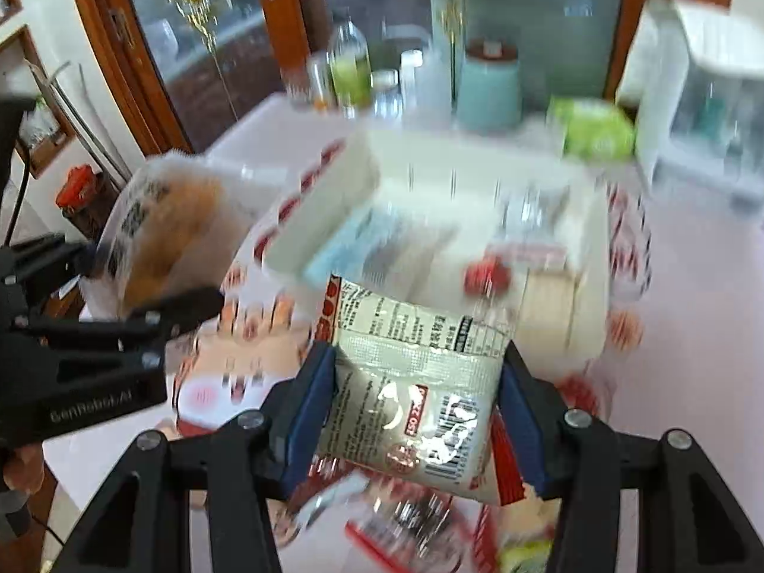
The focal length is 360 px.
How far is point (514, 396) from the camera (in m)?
0.090
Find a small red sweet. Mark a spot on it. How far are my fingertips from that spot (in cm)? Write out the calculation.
Where the fingertips would meet: pixel (415, 353), depth ≈ 12.9 cm
Small red sweet: pixel (485, 277), depth ≈ 36.3 cm
Ahead = object depth - fingertip depth = 36.3 - 12.9 = 23.4 cm
Right of the fingertips ≈ 7.3 cm
Down from the fingertips ≈ -1.2 cm
Total distance = √(ahead² + right² + down²) = √(23.4² + 7.3² + (-1.2)²) = 24.5 cm
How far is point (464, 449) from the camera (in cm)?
9.5
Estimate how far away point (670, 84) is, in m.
0.346
